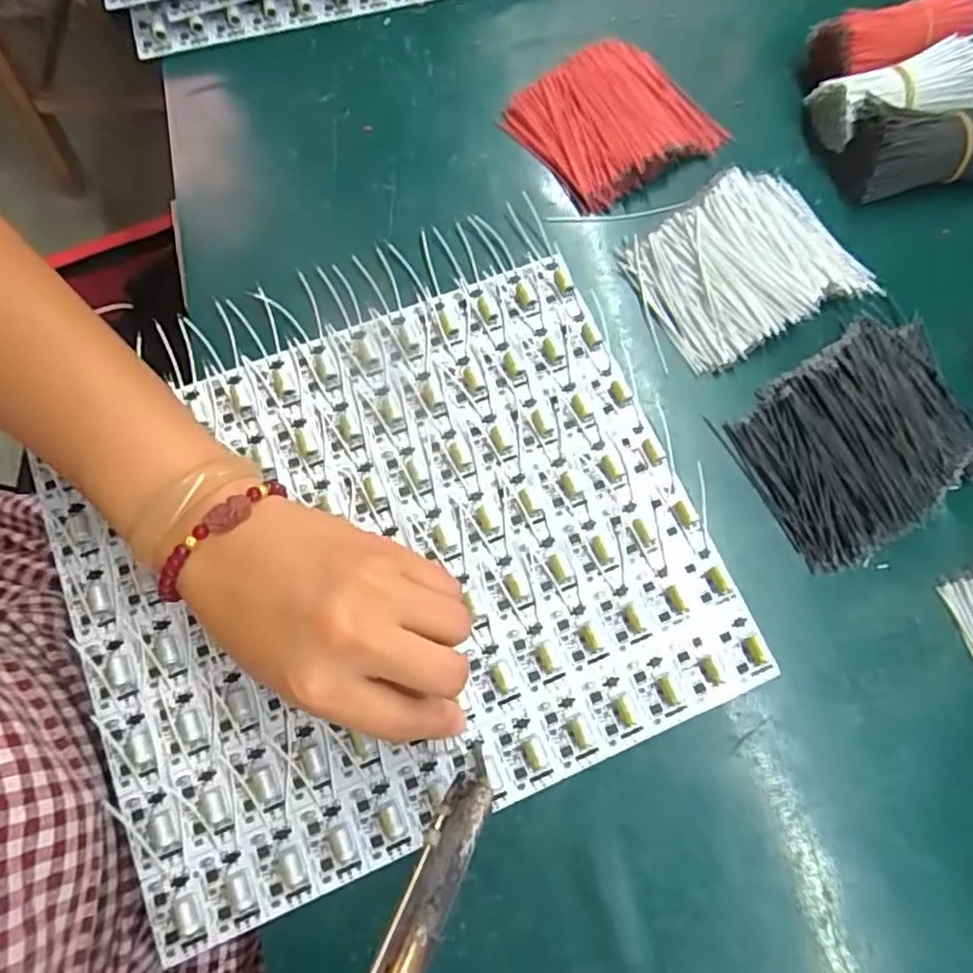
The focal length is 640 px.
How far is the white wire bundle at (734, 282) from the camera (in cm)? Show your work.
Edge pixels: (666, 336), (821, 221)
Real size ≈ 10.3 cm
Size in the image = √((821 − 666)² + (336 − 221)²) = 193 px
Distance = focal length × real size / size in the image = 640 × 10.3 / 193 = 34.2 cm
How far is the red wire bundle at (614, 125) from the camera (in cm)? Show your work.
Edge pixels: (500, 122), (729, 139)
Real size ≈ 13.4 cm
Size in the image = √((729 − 500)² + (139 − 122)²) = 230 px
Distance = focal length × real size / size in the image = 640 × 13.4 / 230 = 37.3 cm
